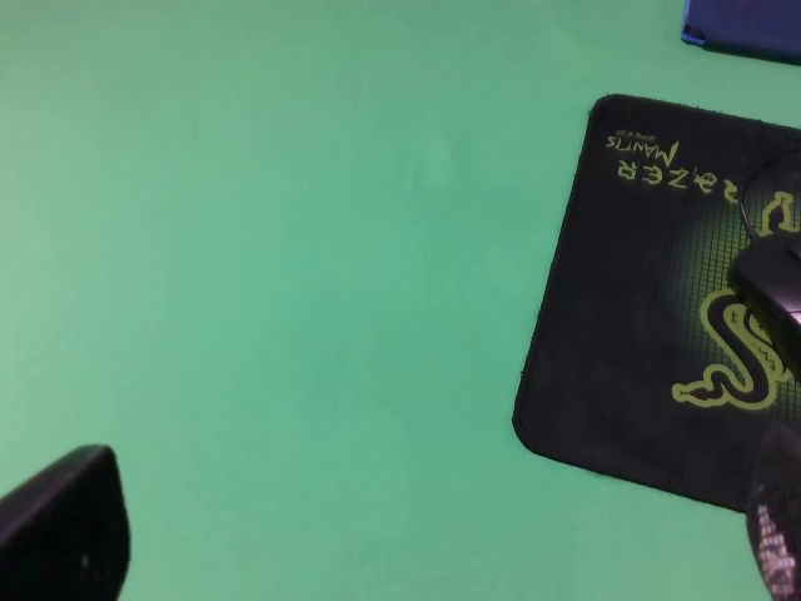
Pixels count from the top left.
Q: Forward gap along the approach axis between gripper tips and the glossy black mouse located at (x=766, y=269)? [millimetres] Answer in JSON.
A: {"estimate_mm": 278}
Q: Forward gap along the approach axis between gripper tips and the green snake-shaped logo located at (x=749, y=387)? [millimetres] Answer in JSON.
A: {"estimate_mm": 228}
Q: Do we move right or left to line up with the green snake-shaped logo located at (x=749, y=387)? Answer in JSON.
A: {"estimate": "right"}
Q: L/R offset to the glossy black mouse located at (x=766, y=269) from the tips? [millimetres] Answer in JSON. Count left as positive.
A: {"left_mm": -189}
